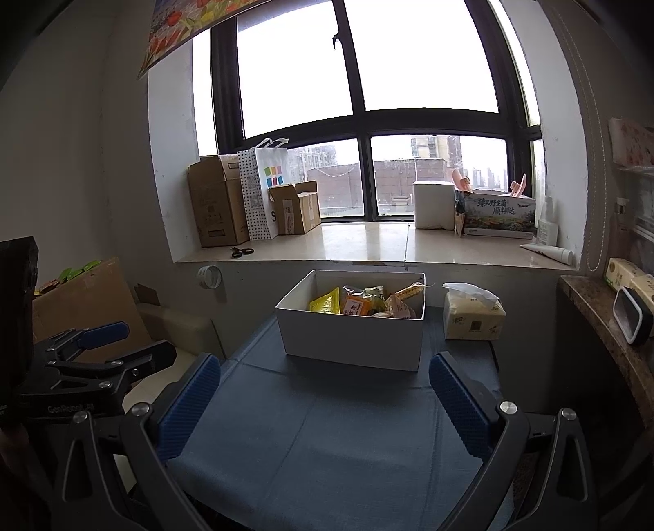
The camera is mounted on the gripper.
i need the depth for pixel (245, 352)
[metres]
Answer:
It's about 0.556 m away.
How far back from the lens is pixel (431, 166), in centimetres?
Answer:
97.4 cm, roughly.
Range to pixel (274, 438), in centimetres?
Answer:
About 34.1 cm.
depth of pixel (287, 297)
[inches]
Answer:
21.3 in or so.
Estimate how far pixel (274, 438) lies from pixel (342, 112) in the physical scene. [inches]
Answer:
Looks like 49.1 in.
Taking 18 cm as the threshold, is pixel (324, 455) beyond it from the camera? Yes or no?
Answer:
yes
